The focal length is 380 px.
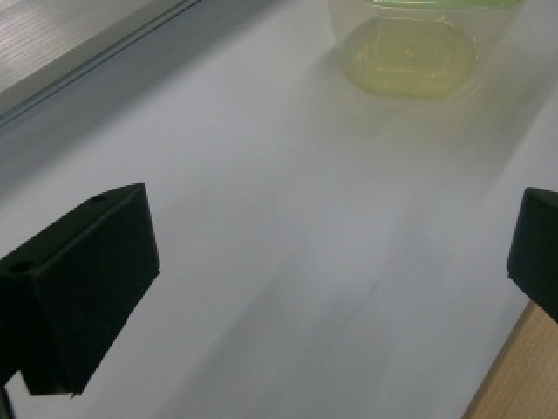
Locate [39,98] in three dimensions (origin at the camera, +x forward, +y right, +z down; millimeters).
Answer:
(206, -124, -58)

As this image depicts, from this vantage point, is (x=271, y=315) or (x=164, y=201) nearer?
(x=271, y=315)

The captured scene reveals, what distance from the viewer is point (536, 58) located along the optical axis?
18.8 cm

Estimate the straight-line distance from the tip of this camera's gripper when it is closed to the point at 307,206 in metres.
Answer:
0.047

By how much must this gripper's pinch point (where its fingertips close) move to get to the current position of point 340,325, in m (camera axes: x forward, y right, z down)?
(0.019, 0.003, 0.038)

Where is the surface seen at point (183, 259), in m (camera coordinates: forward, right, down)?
(0.151, -0.037, 0.019)

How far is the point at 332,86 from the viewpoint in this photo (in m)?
0.193

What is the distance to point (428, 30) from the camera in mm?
208

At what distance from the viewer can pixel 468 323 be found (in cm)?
12.5

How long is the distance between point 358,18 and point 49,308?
21.9 cm

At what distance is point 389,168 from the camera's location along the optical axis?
0.162m

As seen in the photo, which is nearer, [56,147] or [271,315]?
[271,315]

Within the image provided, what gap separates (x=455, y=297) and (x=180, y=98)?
160 mm

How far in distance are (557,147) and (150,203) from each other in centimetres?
18.0

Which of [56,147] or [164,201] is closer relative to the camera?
[164,201]

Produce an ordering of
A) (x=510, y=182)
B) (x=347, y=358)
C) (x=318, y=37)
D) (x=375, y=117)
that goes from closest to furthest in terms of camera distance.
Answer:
(x=347, y=358) → (x=510, y=182) → (x=375, y=117) → (x=318, y=37)

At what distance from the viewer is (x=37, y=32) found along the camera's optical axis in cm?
21.8

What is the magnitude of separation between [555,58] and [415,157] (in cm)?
10.5

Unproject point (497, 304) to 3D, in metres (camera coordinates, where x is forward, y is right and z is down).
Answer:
(0.127, 0.077, 0.033)

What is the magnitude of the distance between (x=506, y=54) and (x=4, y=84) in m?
0.257

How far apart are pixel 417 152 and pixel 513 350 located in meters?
0.087

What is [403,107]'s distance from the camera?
180 mm

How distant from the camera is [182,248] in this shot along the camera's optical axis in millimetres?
153

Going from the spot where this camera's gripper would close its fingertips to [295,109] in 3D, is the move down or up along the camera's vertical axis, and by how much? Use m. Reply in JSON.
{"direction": "up", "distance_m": 0.052}

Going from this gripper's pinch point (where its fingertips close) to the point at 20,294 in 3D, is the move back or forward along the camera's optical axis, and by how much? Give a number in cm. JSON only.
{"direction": "back", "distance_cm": 4.8}

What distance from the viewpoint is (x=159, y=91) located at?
0.670 ft

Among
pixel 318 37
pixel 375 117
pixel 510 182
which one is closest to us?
pixel 510 182
